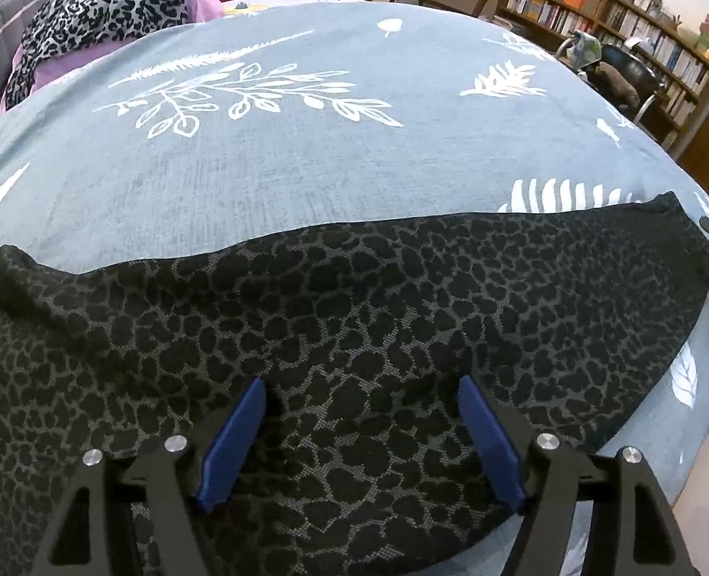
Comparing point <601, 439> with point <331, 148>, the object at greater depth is point <331, 148>.
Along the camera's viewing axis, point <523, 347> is 4.9 inches out.
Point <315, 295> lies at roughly 5.1 inches from the camera.
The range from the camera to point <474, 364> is 4.7 inches.
